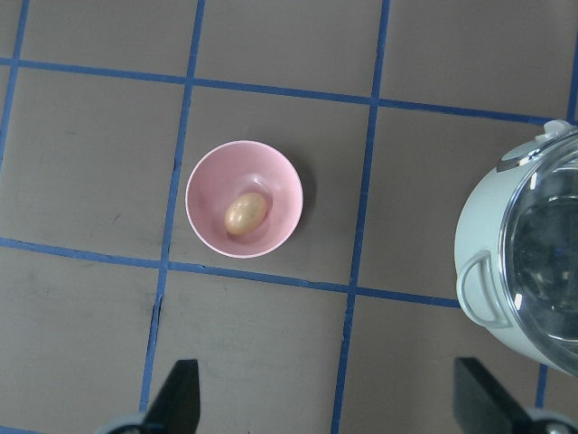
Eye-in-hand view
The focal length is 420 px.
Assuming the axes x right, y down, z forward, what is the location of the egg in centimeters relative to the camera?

(-5.6, -0.4, 50.1)

